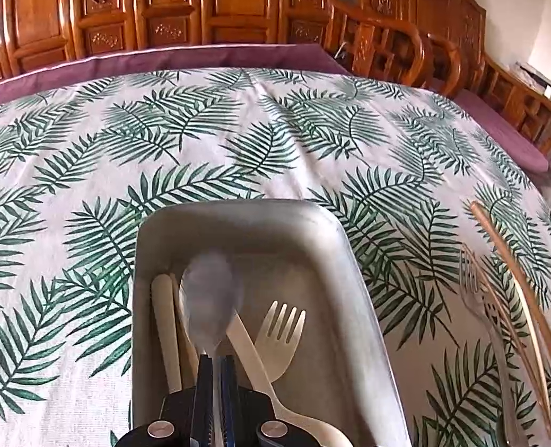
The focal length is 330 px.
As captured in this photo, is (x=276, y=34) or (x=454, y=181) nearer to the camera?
(x=454, y=181)

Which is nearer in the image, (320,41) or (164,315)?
(164,315)

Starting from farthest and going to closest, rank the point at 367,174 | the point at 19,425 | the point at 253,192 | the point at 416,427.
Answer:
1. the point at 367,174
2. the point at 253,192
3. the point at 416,427
4. the point at 19,425

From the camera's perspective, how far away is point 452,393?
0.189 meters

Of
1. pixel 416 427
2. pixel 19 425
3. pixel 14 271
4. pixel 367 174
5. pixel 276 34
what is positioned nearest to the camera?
pixel 19 425

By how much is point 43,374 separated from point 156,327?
0.275ft

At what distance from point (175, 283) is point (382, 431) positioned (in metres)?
0.157

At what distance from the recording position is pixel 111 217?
0.809ft

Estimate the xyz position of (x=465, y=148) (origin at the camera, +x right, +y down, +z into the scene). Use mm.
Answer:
(324, -140, 478)

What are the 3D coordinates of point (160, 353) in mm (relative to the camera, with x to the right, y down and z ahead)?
(-65, 75, 169)

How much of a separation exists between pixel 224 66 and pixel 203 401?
35.42 inches

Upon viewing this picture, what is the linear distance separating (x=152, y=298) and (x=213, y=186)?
0.130m

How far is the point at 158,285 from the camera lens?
0.199 meters

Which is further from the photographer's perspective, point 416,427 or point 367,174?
point 367,174

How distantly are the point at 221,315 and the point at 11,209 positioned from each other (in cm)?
25.4

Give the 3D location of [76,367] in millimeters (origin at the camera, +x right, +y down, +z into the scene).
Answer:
(-121, 86, 158)

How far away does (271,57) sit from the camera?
0.926 m

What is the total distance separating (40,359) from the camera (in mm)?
155

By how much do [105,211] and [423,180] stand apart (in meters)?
0.344

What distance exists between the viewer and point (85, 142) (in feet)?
1.060

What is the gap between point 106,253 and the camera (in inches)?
8.73

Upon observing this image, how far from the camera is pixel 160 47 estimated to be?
955 mm

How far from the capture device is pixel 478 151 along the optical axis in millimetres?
489
